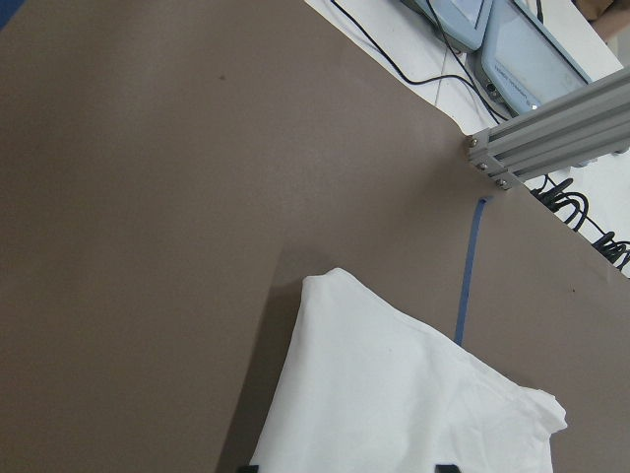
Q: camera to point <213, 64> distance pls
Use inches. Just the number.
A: 12.7
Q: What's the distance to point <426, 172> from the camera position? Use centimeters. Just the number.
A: 43.0
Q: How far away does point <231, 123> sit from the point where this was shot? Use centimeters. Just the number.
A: 32.0
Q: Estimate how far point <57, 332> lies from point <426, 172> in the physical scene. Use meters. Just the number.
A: 0.326
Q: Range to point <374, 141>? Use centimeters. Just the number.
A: 39.9
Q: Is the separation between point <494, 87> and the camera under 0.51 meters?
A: no
